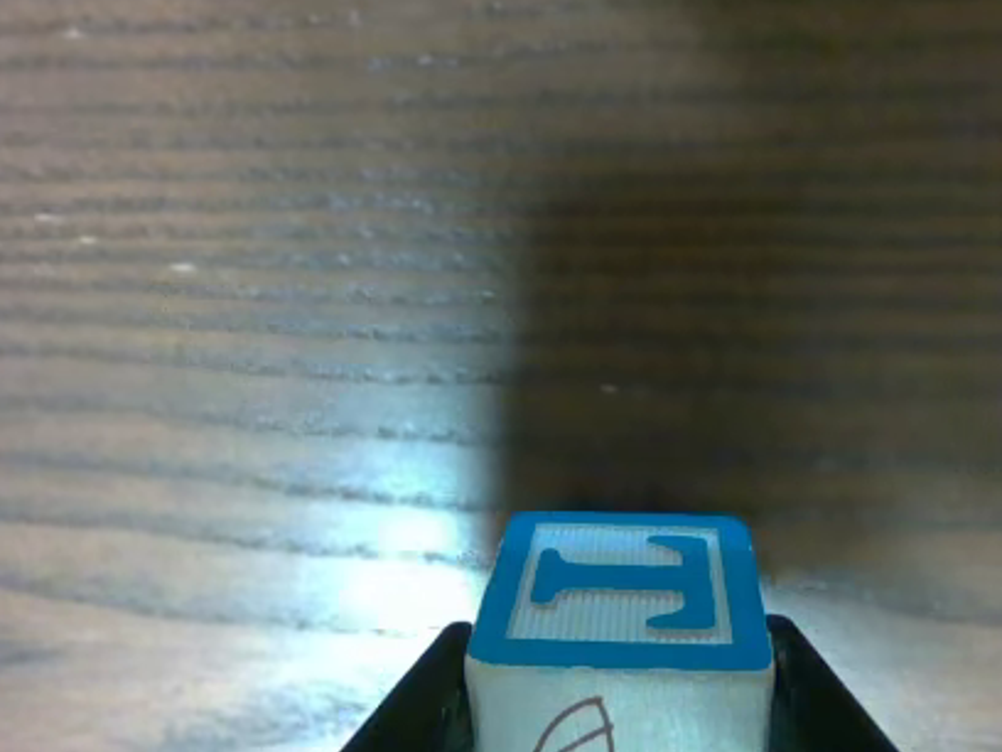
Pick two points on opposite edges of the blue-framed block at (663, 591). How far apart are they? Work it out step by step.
True span ≈ 2.9 cm
Edge pixels: (488, 588), (761, 593)
Span in pixels = √((761 − 488)² + (593 − 588)²) = 273 px
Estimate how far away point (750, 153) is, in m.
0.099
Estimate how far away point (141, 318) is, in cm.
10.8
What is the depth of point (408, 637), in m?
0.115
